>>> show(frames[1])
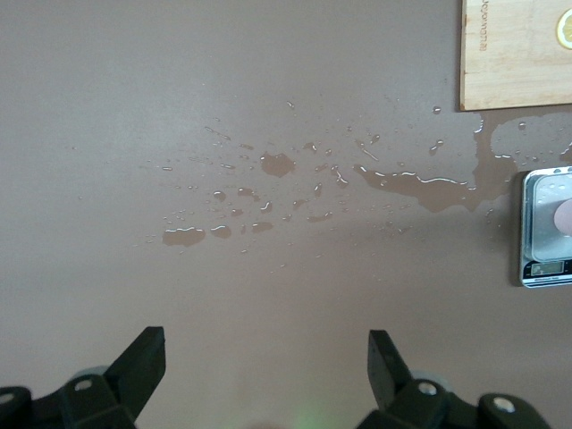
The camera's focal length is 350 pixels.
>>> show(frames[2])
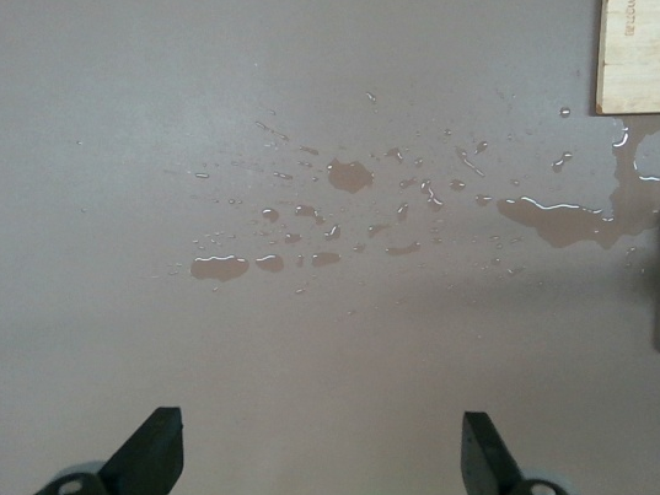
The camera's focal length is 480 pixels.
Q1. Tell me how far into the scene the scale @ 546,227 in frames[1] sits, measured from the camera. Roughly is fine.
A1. 55 centimeters.

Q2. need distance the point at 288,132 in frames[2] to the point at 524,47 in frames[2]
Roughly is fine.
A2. roughly 29 centimeters

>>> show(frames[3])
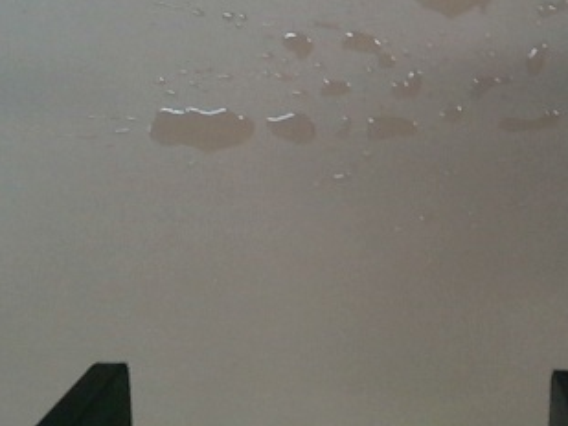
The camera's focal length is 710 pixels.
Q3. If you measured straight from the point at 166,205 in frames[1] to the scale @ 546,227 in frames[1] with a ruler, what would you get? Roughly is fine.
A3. Just about 62 centimeters.

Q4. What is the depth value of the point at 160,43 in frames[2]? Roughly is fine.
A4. Its depth is about 56 centimeters.

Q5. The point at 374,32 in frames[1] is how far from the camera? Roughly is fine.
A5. Maybe 52 centimeters.

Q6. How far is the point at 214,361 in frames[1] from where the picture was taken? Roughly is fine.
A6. That's 63 centimeters.

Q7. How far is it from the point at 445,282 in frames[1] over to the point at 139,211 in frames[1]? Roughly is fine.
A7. Looks like 54 centimeters.

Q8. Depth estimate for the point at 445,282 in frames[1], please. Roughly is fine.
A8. The camera is 61 centimeters from the point at 445,282 in frames[1].

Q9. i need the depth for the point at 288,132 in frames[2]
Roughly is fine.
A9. 57 centimeters.

